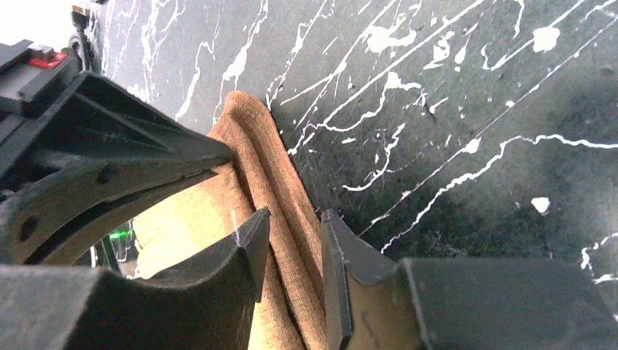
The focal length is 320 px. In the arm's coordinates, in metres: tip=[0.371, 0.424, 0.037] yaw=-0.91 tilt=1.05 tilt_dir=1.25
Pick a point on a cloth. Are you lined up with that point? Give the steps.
Cloth: at (200, 214)
Going straight down, the gripper lands at: (309, 212)
Offset right in the image: about -0.113 m
Offset up in the image: about -0.015 m
Image right, in the arm's axes = (cos(yaw), sin(yaw)) = (cos(-0.91), sin(-0.91)) = (0.614, -0.790)
Image up, in the arm's axes = (-sin(yaw), cos(yaw)) = (0.790, 0.614)
Move = offset right * image right + offset up * image up = -0.113 * (0.614, -0.790) + (-0.015) * (0.790, 0.614) = (-0.081, 0.080) m
New position = tip + move = (0.371, 0.424) + (-0.081, 0.080) = (0.290, 0.504) m
Distance to move = sqrt((-0.081)^2 + 0.080^2) = 0.114 m
Lined up (within 0.02 m)? 0.114 >= 0.02, so no
